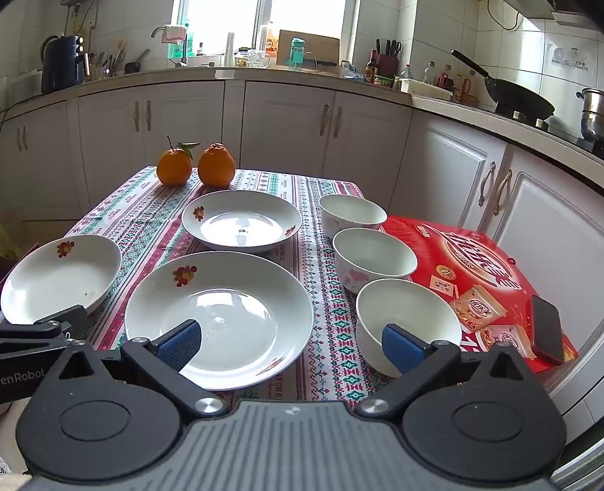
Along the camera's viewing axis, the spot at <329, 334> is 11.4 in out.
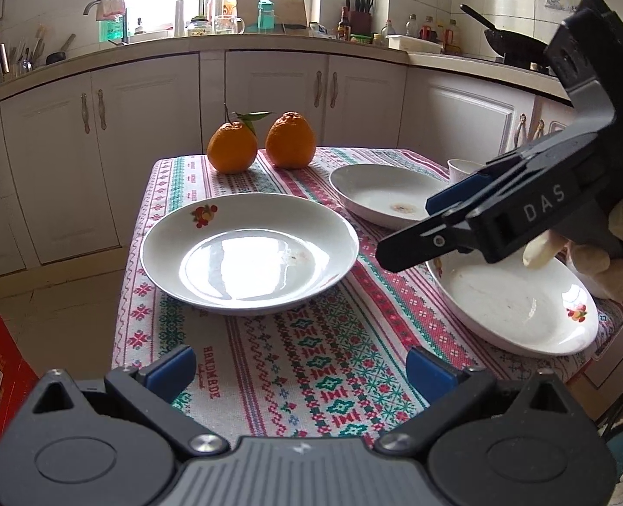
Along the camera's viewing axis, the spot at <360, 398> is 7.0 in out.
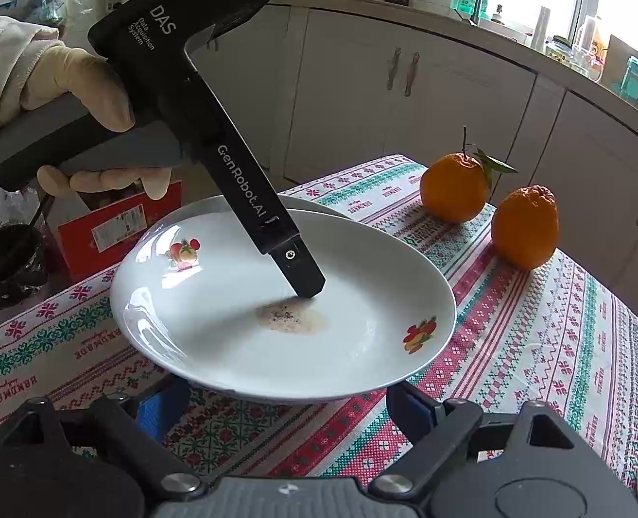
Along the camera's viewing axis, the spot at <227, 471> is 6.2 in out.
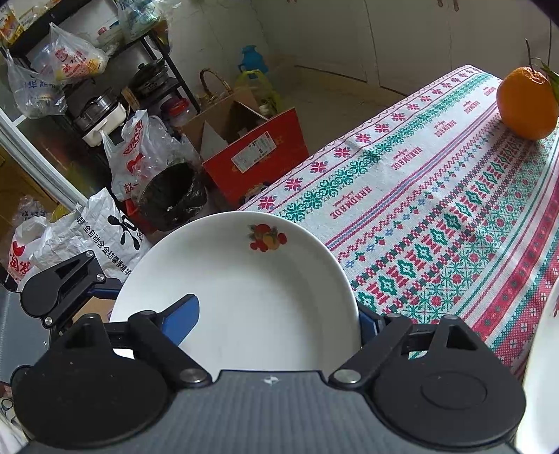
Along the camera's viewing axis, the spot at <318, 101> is 52.4 in out.
